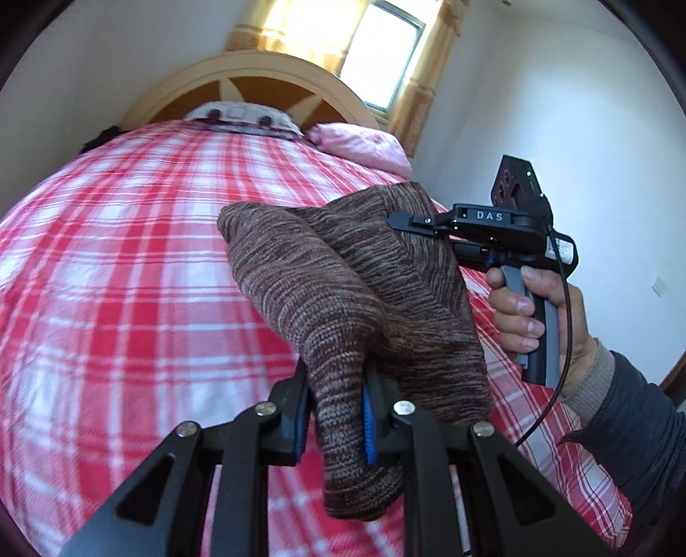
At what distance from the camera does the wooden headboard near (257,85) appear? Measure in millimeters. 1216 millimeters
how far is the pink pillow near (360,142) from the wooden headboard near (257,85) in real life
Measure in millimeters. 780 millimeters
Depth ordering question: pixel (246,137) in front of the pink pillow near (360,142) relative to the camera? yes
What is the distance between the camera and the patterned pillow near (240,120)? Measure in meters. 1.082 meters
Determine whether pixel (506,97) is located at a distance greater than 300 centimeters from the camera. no
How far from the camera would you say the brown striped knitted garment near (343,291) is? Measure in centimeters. 11.6 centimeters
